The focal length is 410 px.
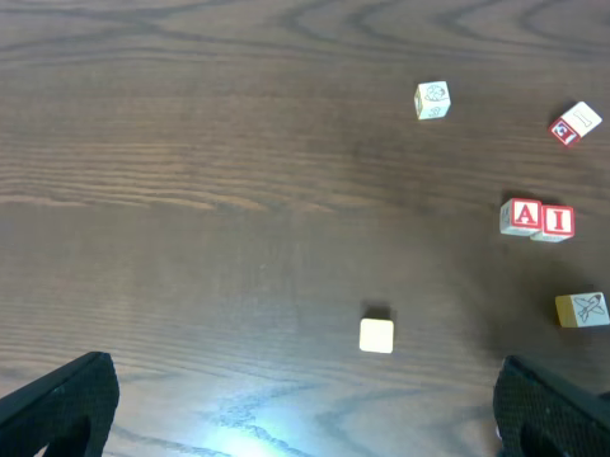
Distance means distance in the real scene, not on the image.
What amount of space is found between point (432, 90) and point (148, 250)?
0.361 metres

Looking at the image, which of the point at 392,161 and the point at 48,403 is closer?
the point at 48,403

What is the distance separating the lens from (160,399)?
0.424 m

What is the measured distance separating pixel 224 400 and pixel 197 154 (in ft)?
0.905

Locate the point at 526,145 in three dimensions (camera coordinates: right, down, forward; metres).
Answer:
(0.246, -0.092, 0.458)

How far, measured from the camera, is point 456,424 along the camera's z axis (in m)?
0.397

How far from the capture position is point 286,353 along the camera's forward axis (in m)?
0.426

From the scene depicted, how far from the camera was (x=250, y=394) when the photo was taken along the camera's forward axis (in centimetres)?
41.9

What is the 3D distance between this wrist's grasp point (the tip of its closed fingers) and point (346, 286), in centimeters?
34.6

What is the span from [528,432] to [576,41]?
1.807 feet

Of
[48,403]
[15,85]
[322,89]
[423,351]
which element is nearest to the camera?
[48,403]

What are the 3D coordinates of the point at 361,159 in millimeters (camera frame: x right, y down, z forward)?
(64, -79, 470)

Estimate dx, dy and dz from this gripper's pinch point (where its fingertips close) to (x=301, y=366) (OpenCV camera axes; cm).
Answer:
(-0.2, 10.7, 32.6)

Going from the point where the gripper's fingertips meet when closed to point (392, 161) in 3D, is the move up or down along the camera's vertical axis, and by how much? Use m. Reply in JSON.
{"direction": "up", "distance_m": 0.109}

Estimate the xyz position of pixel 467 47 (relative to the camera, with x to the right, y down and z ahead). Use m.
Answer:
(0.194, -0.217, 0.493)

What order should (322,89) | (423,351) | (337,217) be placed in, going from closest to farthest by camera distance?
(423,351) < (337,217) < (322,89)

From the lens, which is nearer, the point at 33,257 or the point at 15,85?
the point at 33,257

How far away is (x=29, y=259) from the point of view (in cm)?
47.3

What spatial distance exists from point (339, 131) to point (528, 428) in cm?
42.6

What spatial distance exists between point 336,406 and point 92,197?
36.3 cm

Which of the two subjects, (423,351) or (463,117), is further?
(463,117)

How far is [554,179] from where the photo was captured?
0.446 metres

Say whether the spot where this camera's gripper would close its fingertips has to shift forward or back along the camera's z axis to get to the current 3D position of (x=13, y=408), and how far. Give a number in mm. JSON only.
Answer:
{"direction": "back", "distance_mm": 30}

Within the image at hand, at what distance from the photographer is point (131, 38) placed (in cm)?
53.6

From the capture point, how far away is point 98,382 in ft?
0.290

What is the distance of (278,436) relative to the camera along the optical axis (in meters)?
0.407

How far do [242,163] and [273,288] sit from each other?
0.151 metres
